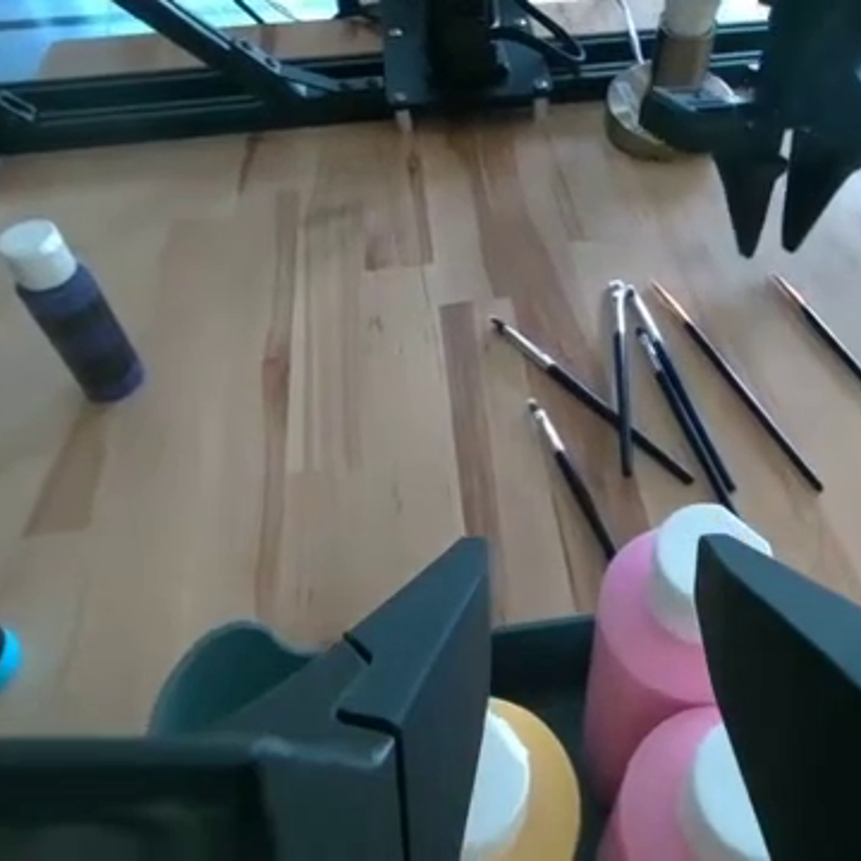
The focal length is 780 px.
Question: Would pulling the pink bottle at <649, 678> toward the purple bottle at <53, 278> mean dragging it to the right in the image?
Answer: No.

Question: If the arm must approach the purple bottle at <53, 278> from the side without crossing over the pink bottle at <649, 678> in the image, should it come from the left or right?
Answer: Left.

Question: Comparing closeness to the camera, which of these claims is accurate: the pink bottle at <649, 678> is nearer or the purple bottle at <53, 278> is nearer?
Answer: The pink bottle is nearer.

